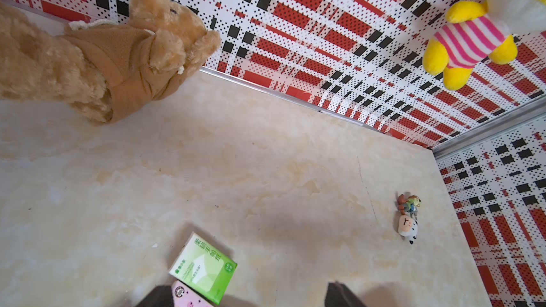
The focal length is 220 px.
The brown plush bear — depth, in cm? approx. 24.3 cm
Distance from the green pack at <201, 267> to the brown plush bear at <110, 67>, in cm? approx. 24.6 cm
To grasp the green pack at <201, 267>, what opening width is needed, in cm? approx. 7.2 cm
